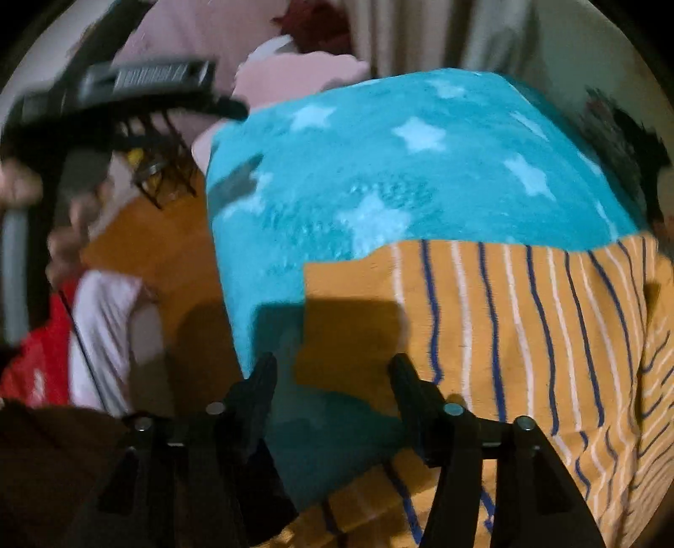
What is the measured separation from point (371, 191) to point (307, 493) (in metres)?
0.161

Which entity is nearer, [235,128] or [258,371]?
[258,371]

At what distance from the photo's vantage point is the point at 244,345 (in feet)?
0.385

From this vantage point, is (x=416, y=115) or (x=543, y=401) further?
(x=416, y=115)

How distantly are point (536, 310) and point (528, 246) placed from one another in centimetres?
3.8

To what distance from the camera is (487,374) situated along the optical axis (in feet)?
0.313

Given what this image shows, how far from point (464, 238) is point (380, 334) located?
7.1 cm

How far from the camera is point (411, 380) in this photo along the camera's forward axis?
0.088m

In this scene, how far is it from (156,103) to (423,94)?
0.702 feet

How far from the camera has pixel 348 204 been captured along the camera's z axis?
0.459ft

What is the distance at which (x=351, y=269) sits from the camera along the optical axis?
12.3 cm

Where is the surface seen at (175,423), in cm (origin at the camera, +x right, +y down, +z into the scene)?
(-5.2, 4.4, 6.6)

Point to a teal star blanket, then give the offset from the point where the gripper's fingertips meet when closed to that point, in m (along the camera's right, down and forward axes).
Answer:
(379, 177), offset (0.027, -0.105, 0.016)

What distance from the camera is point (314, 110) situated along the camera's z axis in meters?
0.180

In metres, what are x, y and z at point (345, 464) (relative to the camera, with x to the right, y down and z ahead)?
(0.005, 0.075, 0.093)

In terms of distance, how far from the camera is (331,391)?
0.346 feet

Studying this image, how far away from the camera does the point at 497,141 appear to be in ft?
0.501

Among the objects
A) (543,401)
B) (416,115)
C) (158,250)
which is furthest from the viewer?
(158,250)
